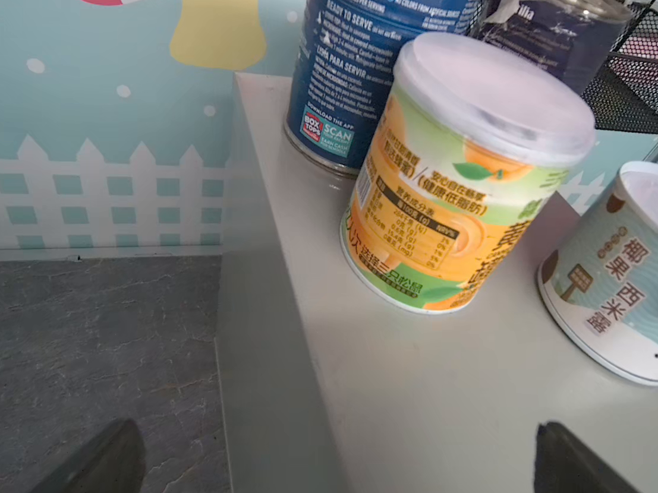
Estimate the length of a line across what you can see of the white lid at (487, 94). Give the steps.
Physical size ≈ 7.1 cm
Edges: (401, 49), (590, 148)
Size in the image = √((590 - 401)² + (148 - 49)²) = 213 px
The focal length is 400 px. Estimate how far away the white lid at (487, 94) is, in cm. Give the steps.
Distance from the camera = focal length × physical size / size in the image = 400 × 7.1 / 213 = 13.3 cm
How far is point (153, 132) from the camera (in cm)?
50.1
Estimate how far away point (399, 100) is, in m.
0.139
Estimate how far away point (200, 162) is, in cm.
54.6
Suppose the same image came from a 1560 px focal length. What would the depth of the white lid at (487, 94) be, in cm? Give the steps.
Distance from the camera = focal length × physical size / size in the image = 1560 × 7.1 / 213 = 52.0 cm
